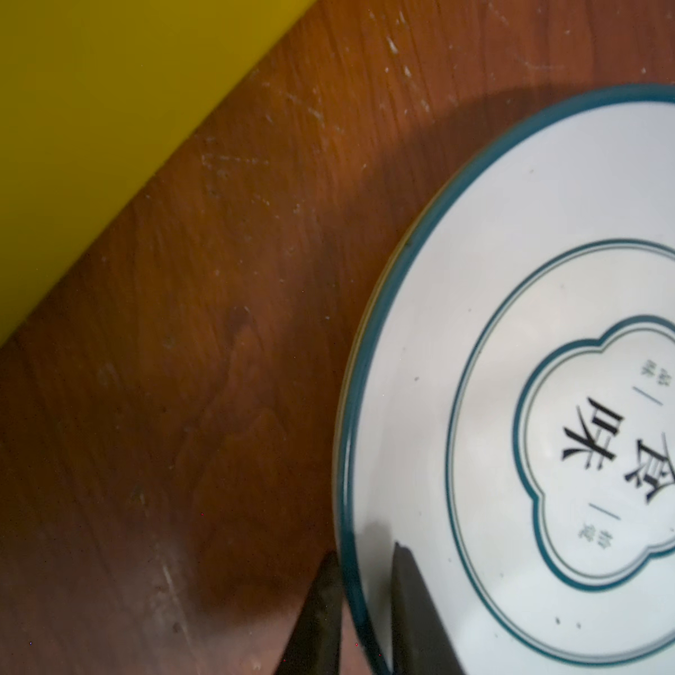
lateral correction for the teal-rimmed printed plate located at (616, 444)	Right.
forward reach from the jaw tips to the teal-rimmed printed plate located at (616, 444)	3.7 centimeters.
